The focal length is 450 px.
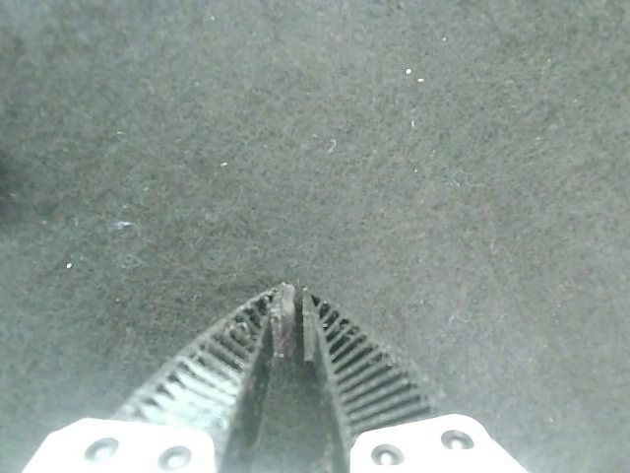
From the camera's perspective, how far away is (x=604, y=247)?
4.95 inches

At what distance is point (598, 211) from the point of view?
0.126 metres

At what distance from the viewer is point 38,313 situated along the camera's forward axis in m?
0.143

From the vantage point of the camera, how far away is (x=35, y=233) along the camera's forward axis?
0.141 m

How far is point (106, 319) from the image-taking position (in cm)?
14.1

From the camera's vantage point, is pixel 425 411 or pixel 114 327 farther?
pixel 114 327

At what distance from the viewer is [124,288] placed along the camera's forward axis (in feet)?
0.462

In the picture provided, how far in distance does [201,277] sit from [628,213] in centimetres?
12.5

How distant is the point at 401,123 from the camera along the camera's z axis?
0.431 ft

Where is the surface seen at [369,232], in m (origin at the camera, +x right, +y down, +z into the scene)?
(0.018, 0.001, 0.133)

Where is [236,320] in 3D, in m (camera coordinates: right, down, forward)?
(-0.018, 0.023, 0.113)

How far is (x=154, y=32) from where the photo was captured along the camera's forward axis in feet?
0.456

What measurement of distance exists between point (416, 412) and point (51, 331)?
0.386ft

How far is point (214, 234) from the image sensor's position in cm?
13.8

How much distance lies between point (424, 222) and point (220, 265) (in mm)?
63

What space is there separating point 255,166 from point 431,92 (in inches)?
2.21

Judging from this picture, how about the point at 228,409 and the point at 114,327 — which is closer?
the point at 228,409

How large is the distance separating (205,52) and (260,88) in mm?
20

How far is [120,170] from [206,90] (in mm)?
36

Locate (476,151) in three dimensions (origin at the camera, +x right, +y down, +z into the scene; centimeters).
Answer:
(4.8, -2.3, 13.0)

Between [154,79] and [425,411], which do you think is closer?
[425,411]
